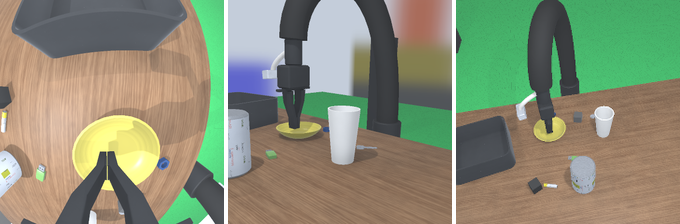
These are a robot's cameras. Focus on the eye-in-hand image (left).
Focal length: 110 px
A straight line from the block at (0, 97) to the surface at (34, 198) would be 263 millimetres long.
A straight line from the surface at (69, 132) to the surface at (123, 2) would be 244 millimetres long.
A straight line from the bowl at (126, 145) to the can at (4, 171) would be 228 millimetres long.
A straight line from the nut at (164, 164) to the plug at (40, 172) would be 227 millimetres long.
